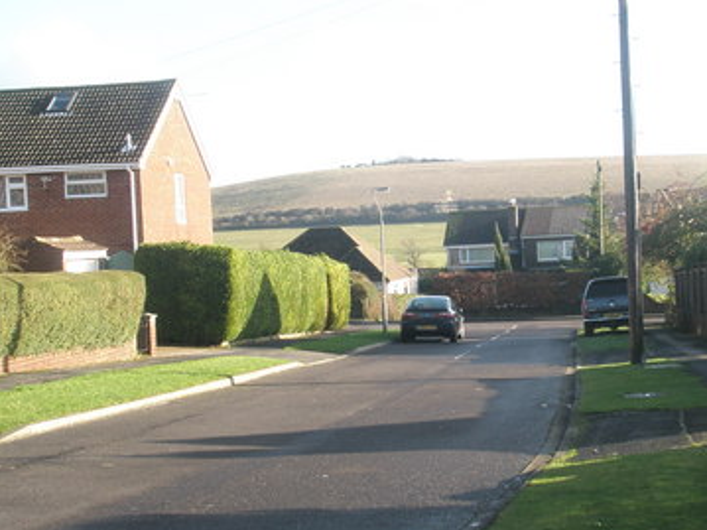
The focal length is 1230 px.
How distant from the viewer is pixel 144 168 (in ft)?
136

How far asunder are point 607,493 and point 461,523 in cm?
132

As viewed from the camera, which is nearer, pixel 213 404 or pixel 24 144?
pixel 213 404

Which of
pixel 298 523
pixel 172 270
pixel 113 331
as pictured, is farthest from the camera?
pixel 172 270

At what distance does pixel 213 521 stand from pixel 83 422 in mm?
8026

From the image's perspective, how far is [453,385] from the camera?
2366 cm

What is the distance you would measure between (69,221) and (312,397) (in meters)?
21.9

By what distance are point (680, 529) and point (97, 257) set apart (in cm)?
3395

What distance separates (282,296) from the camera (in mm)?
43433

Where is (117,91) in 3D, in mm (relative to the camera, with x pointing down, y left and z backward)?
(-6136, 8370, -45005)

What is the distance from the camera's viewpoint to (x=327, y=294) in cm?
5242

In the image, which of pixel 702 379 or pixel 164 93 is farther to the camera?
pixel 164 93

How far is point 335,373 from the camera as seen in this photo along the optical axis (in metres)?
28.1

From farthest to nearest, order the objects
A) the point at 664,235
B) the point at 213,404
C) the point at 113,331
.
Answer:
the point at 664,235 > the point at 113,331 > the point at 213,404

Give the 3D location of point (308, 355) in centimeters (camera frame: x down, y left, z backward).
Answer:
(250, 124, -3408)

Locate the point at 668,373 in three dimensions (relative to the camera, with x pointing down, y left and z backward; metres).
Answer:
(1.98, -5.79, -22.30)

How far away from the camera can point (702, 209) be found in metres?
54.0

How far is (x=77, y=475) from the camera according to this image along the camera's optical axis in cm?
1257

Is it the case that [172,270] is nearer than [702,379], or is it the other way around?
[702,379]

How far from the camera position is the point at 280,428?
16.7 meters

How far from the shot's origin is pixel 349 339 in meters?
43.1

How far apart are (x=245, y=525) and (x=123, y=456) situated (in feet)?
14.8

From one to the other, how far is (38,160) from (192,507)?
3297cm
